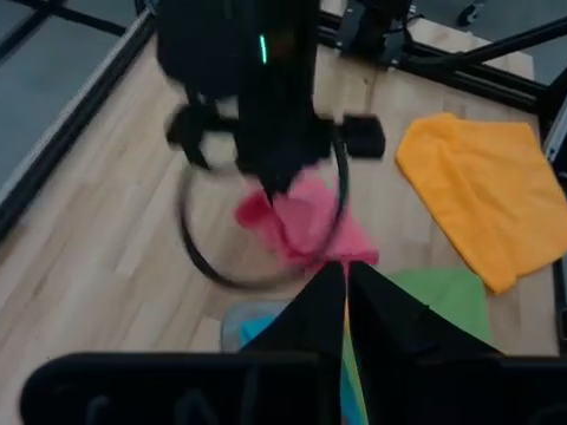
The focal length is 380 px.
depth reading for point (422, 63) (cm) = 69
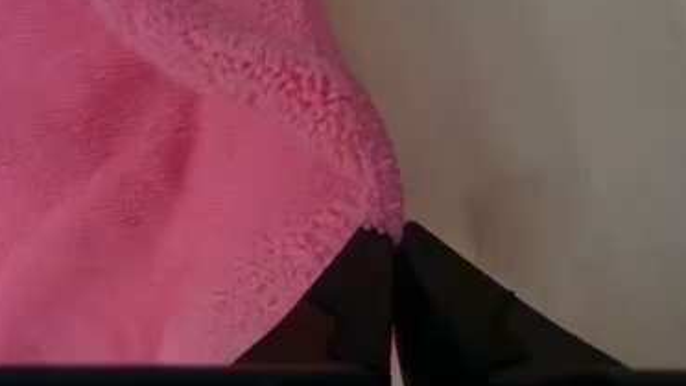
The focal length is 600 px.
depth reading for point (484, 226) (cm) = 22
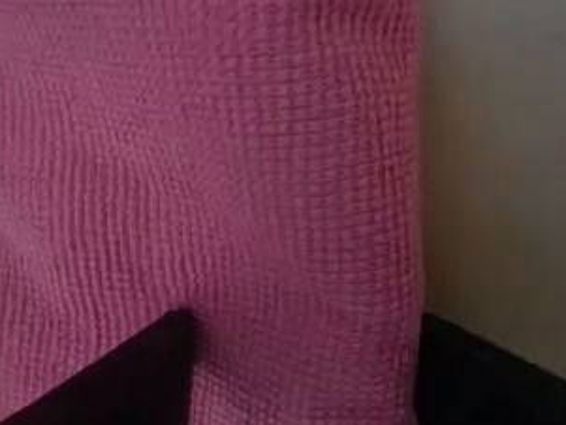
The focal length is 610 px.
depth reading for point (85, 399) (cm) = 7
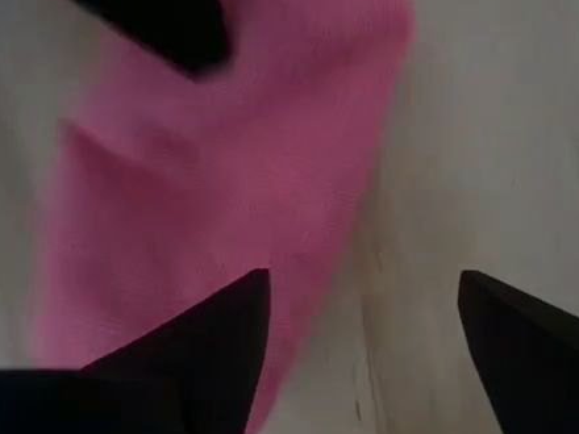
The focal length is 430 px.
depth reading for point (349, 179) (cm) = 15
